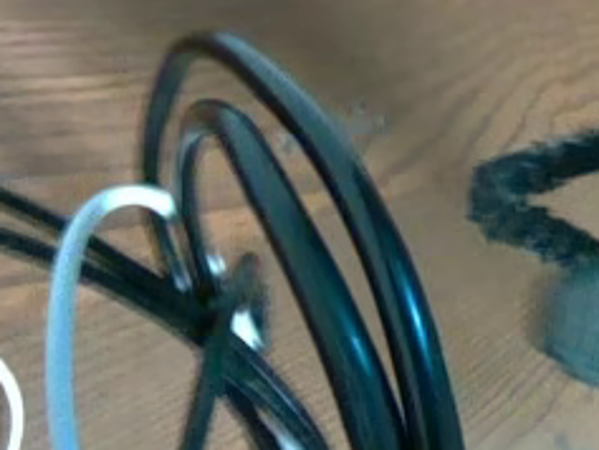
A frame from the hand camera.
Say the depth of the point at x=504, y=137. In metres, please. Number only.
0.557
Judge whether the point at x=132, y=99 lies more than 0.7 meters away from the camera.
No
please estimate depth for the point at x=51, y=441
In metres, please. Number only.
0.312
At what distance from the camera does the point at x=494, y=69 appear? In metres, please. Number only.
0.567
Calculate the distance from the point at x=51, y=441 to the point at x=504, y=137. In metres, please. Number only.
0.363
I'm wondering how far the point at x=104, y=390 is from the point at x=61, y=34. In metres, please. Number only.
0.146
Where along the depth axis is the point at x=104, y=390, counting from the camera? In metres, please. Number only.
0.332
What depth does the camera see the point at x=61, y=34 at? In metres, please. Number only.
0.357
